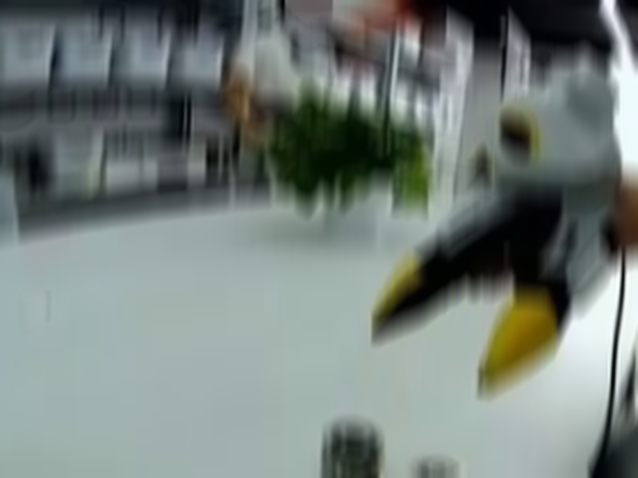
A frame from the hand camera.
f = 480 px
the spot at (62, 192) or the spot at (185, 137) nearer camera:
spot at (62, 192)
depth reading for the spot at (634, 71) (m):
4.52
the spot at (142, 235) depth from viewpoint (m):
0.97
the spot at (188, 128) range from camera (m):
2.97
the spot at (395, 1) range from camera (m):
4.40
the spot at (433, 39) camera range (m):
4.38
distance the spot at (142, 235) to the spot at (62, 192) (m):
1.47
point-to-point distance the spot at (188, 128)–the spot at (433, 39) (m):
2.66
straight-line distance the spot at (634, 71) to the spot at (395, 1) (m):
2.81
